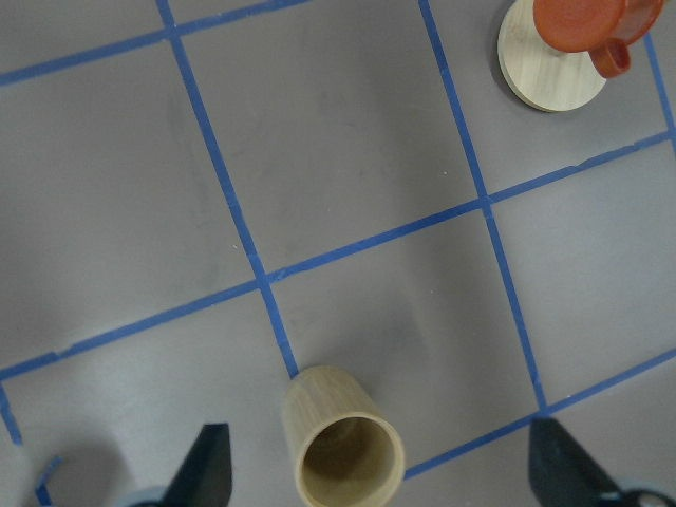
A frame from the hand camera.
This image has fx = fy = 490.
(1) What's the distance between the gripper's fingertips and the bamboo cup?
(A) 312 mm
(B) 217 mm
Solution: A
